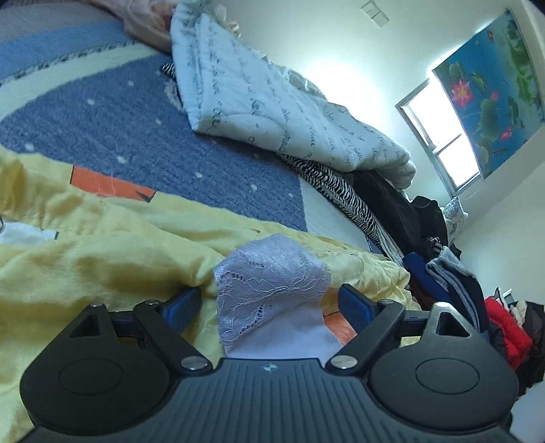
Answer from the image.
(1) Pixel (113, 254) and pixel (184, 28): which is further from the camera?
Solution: pixel (184, 28)
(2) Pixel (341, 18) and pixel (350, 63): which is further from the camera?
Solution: pixel (350, 63)
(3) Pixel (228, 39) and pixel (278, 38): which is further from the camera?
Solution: pixel (278, 38)
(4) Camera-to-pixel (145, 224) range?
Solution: 5.4 inches
